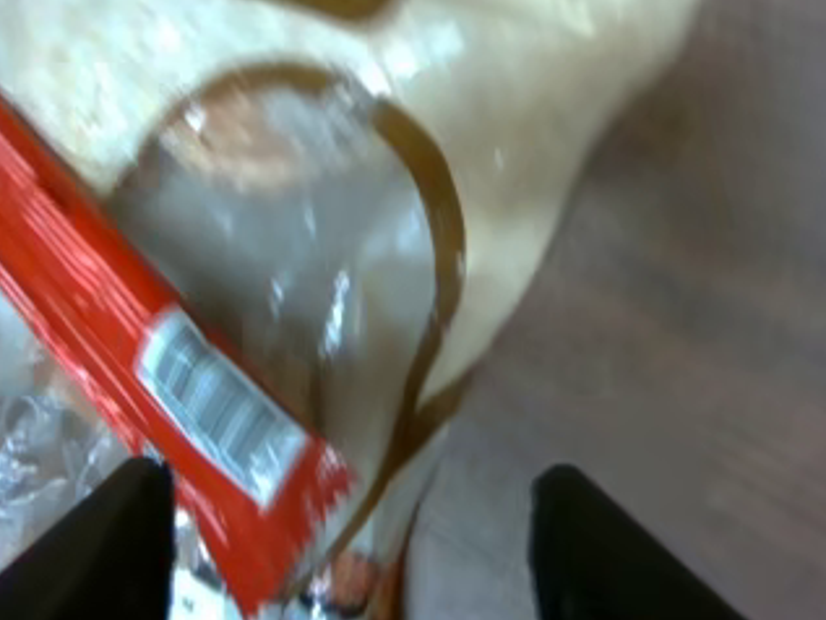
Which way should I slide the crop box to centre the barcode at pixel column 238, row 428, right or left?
left

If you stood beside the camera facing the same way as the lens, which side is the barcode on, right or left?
left

